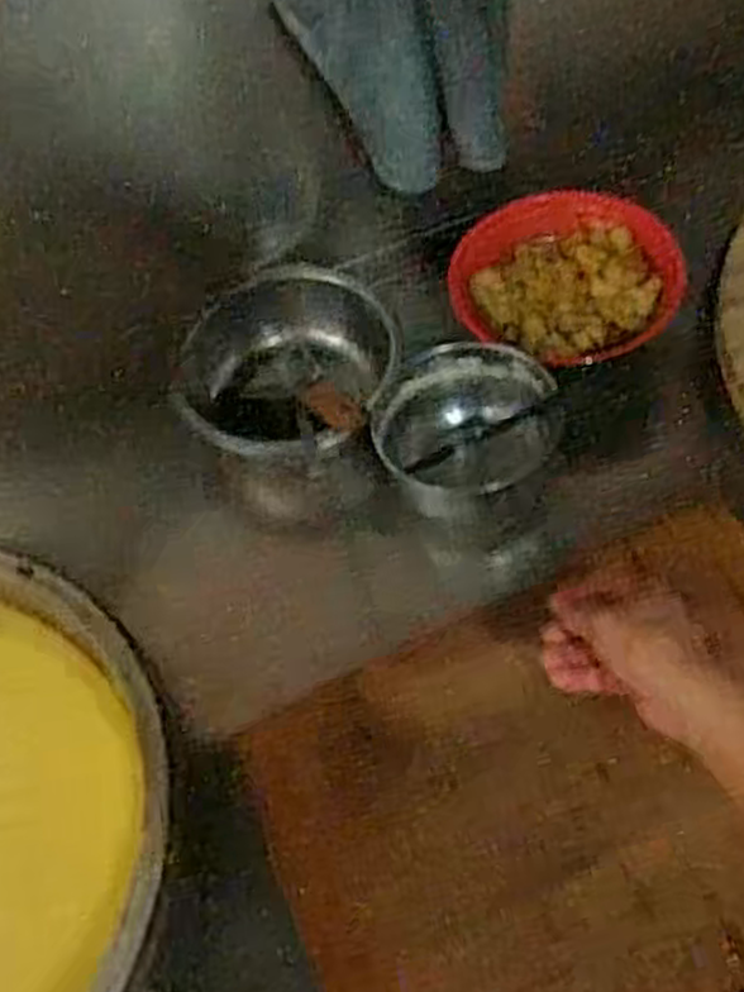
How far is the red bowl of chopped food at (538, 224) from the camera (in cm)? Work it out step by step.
Edges: (445, 279), (687, 278)
Real size ~ 23.3 cm
Size in pixels = sqrt((687 - 445)**2 + (279 - 278)**2) = 242 px
Focal length ~ 980 px
Depth = focal length * real size / size in pixels = 980 * 23.3 / 242 = 94.4 cm
